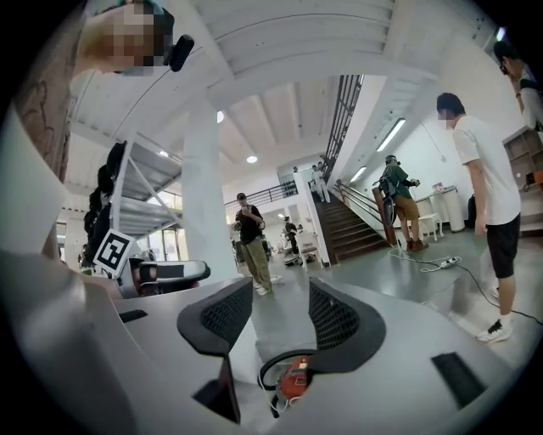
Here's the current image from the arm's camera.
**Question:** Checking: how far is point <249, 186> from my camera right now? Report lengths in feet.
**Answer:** Somewhere near 22.8 feet.

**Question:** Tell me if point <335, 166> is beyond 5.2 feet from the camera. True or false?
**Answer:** true

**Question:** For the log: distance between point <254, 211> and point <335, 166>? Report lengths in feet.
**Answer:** Just about 11.0 feet.

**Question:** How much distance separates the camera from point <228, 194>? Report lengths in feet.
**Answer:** About 23.4 feet.

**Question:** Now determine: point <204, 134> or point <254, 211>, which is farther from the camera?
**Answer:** It's point <254, 211>.

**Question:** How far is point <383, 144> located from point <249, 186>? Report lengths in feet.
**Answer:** Close to 20.4 feet.

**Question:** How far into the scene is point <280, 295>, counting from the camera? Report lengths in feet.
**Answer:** Approximately 5.4 feet.

